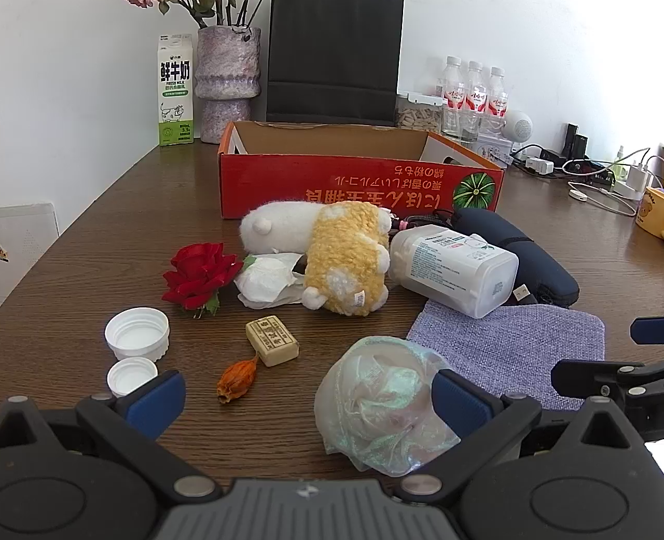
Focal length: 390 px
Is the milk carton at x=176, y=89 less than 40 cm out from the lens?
Nope.

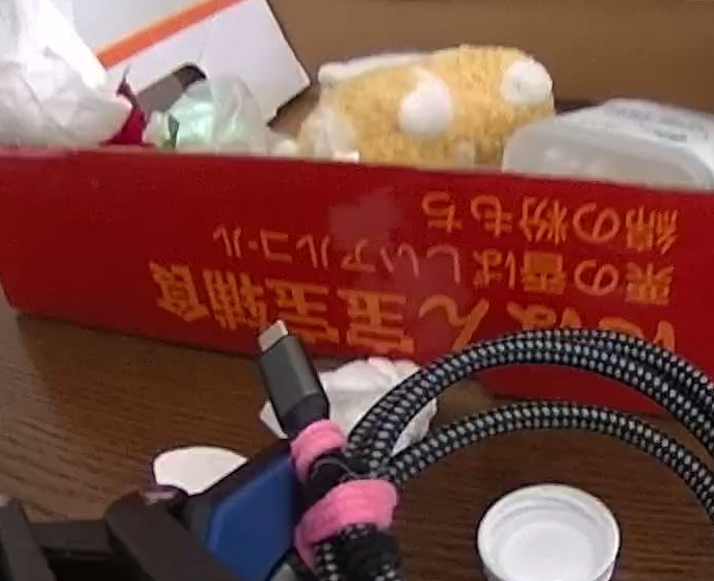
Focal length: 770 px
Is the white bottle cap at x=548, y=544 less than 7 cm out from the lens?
Nope.

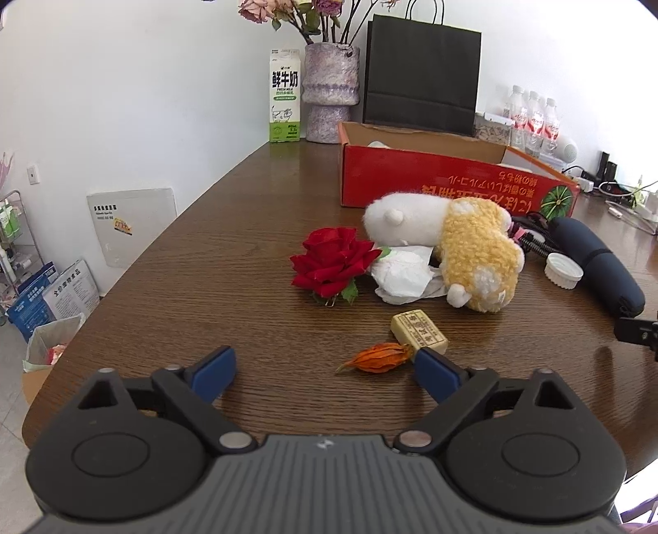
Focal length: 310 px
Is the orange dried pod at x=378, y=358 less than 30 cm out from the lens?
Yep.

